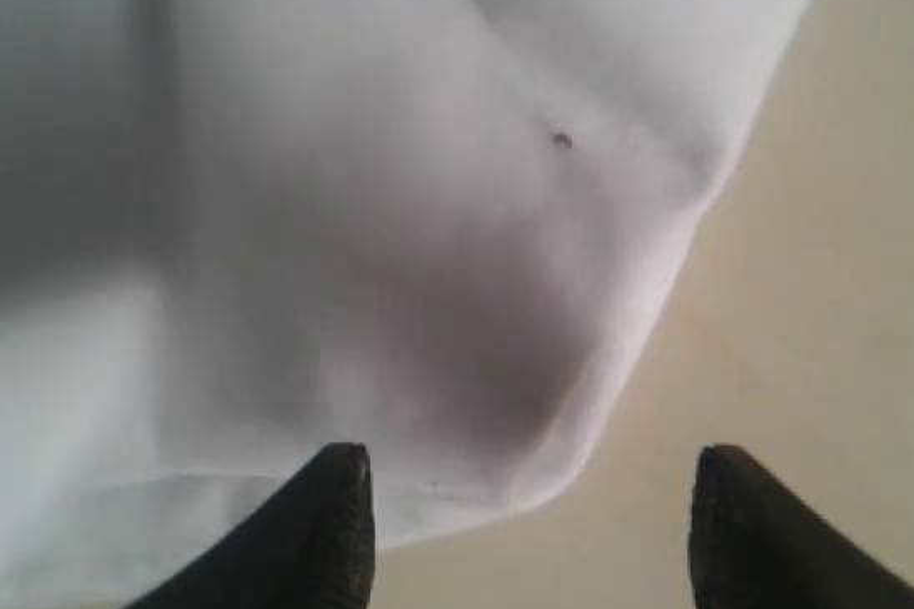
**Question:** In the end effector's frame, what displacement reaches the white fabric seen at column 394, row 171?
(A) right 23 millimeters; down 39 millimeters; forward 40 millimeters
(B) left 23 millimeters; down 39 millimeters; forward 40 millimeters
(C) left 23 millimeters; up 39 millimeters; forward 40 millimeters
(D) right 23 millimeters; up 39 millimeters; forward 40 millimeters
**Answer:** (C)

